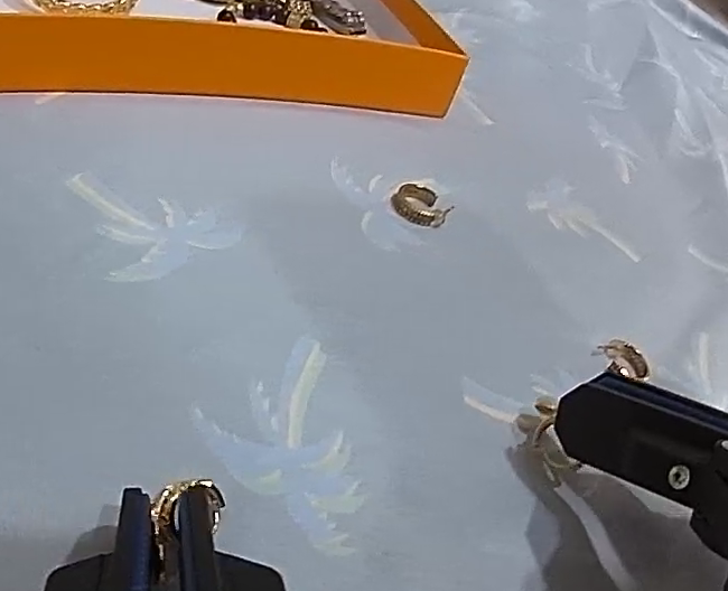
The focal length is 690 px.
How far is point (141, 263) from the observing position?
17.6 centimetres

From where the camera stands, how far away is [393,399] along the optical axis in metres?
0.17

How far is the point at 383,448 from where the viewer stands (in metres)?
0.16

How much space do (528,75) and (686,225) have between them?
0.12 metres

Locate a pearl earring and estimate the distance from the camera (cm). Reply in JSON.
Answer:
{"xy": [544, 437], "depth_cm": 18.2}

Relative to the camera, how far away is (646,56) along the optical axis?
456mm

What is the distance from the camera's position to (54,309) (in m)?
0.15

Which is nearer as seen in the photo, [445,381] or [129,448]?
[129,448]

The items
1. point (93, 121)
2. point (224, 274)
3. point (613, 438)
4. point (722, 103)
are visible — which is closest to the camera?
point (613, 438)

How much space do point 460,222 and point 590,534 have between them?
119 millimetres

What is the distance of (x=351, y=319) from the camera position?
0.19 m

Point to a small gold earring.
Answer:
(166, 519)

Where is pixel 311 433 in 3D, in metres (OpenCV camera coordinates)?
(-0.011, 0.032, 0.156)

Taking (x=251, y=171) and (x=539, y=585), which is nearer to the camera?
(x=539, y=585)

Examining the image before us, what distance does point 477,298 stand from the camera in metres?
0.21

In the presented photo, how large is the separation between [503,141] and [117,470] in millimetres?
233

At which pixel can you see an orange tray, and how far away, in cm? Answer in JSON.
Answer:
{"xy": [197, 67], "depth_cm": 23.9}

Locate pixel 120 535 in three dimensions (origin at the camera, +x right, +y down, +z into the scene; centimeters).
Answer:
(-3.6, 3.7, 9.6)

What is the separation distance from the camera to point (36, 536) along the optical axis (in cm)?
11.4

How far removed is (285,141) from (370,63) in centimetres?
5.4
